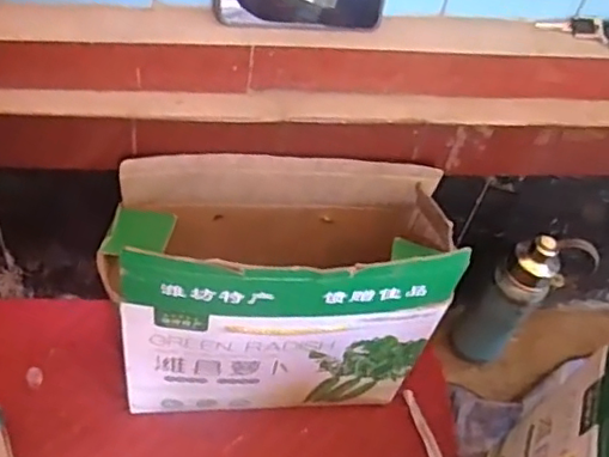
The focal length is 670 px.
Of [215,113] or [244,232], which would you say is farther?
[244,232]

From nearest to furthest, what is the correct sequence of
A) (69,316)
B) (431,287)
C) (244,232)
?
(431,287), (244,232), (69,316)

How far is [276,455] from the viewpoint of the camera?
84.8 centimetres

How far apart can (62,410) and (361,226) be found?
1.497 ft

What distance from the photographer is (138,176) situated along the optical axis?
0.693 m

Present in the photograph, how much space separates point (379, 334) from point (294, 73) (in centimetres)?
29.7

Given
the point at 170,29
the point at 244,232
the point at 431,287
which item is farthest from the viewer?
the point at 244,232

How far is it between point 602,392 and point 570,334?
1.318 ft

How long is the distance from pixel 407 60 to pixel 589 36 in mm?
194

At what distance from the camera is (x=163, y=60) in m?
0.640

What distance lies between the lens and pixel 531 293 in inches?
34.05

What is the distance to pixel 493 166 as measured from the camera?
0.787m

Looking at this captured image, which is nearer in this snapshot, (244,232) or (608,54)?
(608,54)

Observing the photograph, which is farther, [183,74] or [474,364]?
[474,364]

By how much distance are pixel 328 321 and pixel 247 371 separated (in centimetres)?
12.9

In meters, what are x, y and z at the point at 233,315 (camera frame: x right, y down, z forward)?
(-0.073, 0.089, 0.687)

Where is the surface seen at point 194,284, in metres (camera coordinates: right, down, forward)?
(-0.106, 0.053, 0.638)

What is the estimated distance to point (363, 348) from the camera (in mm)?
775

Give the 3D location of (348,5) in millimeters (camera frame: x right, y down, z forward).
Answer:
(42, -216, 655)

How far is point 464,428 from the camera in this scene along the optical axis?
91.1cm

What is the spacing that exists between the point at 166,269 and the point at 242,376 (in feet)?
0.687

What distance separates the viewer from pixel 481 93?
0.711 metres

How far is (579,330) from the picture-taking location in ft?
3.475
